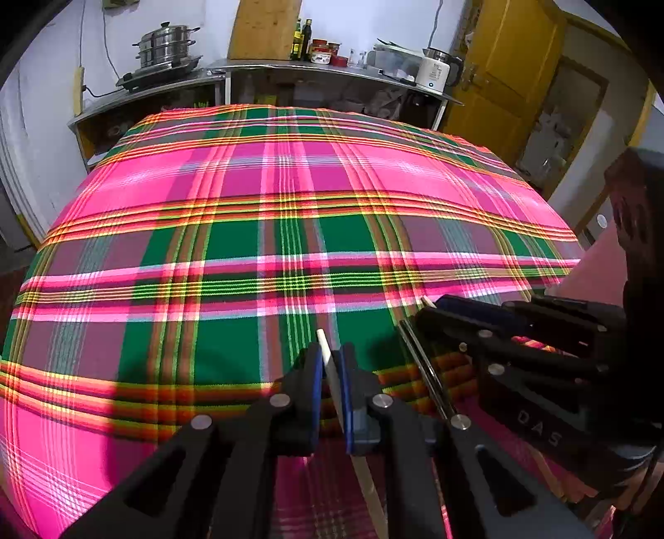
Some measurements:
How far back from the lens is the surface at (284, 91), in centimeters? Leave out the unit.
101.9
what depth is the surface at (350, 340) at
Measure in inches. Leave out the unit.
5.2
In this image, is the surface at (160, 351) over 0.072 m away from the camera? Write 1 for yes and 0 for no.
1
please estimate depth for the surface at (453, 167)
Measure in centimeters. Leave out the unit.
30.7
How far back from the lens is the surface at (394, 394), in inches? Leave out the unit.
4.7
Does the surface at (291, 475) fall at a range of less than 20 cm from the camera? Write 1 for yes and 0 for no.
1
